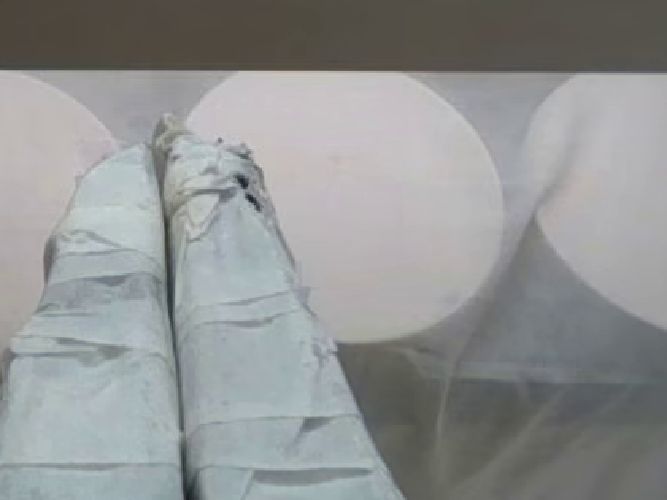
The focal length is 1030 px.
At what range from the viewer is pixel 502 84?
0.842 metres

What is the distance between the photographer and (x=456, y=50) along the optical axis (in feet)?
1.341

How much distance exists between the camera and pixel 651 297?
77.6cm

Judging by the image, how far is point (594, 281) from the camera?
2.528ft

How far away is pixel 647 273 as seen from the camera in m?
0.784

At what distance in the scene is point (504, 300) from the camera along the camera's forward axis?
0.755 m

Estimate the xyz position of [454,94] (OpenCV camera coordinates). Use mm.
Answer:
(86, -118, 818)

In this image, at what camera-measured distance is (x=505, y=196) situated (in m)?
0.787

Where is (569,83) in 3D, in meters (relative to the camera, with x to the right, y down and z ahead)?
(0.174, -0.129, 0.848)

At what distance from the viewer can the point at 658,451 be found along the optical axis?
84.9cm

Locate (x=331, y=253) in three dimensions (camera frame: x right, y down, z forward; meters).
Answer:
(-0.006, 0.003, 0.733)

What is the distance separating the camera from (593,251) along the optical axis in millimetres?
781

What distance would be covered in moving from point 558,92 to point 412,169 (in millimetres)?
139
